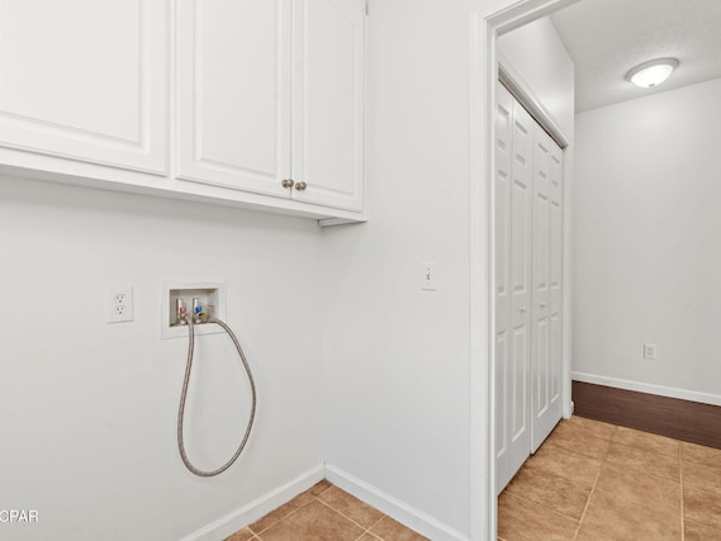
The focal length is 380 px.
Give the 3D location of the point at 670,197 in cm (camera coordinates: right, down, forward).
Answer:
(257, -61, 318)

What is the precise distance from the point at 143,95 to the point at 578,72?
318 centimetres

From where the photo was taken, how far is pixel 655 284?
3.27 metres

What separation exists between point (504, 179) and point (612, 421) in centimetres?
207

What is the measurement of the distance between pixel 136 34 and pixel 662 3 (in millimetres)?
2727

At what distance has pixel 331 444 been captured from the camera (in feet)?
6.21

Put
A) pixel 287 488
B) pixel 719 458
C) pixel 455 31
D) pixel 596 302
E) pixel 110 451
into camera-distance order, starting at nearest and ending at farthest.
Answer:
1. pixel 110 451
2. pixel 455 31
3. pixel 287 488
4. pixel 719 458
5. pixel 596 302

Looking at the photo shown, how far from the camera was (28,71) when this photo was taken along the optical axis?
2.76ft

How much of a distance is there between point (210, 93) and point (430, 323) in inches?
44.2

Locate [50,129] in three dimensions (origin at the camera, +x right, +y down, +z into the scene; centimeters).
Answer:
(-74, -33, 88)

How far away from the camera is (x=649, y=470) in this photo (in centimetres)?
204

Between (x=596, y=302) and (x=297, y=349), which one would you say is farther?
(x=596, y=302)

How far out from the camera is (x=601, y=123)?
3.50 m

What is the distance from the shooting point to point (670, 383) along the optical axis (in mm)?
3211

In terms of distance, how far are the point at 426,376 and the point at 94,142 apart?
1340mm

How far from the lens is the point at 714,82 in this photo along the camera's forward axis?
3002 mm

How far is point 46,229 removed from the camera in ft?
3.50

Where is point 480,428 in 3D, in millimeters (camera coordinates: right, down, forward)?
(434, 573, 1372)

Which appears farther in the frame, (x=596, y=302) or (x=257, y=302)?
(x=596, y=302)

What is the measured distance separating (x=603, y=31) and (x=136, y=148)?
286 centimetres

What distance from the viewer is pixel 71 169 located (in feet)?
3.01

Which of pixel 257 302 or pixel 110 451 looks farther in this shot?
pixel 257 302

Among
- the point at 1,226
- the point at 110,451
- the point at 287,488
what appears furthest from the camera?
the point at 287,488
